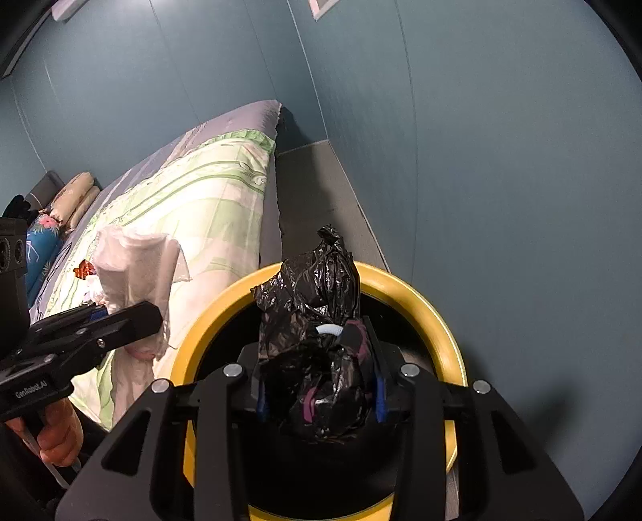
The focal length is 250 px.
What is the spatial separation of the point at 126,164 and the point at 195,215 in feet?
6.139

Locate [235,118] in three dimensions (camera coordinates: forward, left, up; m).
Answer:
(1.126, 0.469, 0.775)

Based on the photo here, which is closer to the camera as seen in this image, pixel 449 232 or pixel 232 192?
pixel 449 232

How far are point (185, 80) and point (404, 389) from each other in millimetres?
1926

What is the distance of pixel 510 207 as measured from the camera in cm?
17.7

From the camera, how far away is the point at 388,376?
0.076m

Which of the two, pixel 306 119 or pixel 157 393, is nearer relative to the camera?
pixel 157 393

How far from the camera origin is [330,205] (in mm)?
1192

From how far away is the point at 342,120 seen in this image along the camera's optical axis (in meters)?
0.901

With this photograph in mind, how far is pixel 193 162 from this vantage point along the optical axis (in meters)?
0.649

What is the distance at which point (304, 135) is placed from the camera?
166.0 cm

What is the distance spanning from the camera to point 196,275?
334 millimetres

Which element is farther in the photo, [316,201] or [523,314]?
[316,201]

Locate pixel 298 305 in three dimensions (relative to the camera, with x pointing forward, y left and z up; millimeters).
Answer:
(118, 11, -22)

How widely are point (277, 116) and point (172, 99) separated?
84.5cm

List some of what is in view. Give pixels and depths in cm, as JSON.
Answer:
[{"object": "green floral cover", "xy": [209, 184], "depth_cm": 50.0}, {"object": "yellow-rimmed black bin", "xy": [437, 321], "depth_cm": 17.9}, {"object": "crumpled black plastic bag", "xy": [317, 289], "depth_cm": 12.3}]

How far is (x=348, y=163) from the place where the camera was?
112.4 centimetres

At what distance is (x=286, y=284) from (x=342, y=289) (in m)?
0.030
